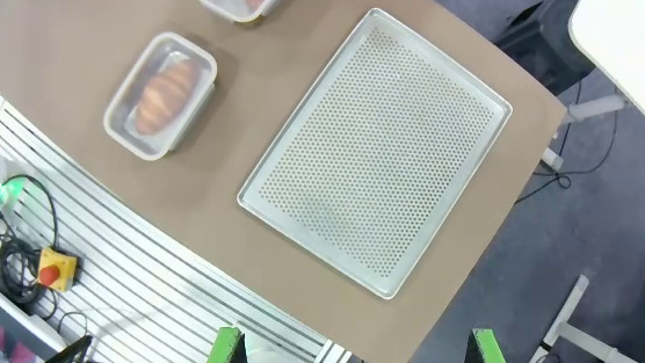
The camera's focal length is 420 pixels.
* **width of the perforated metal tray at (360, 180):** 30.4 cm.
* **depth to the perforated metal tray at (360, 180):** 68.6 cm.
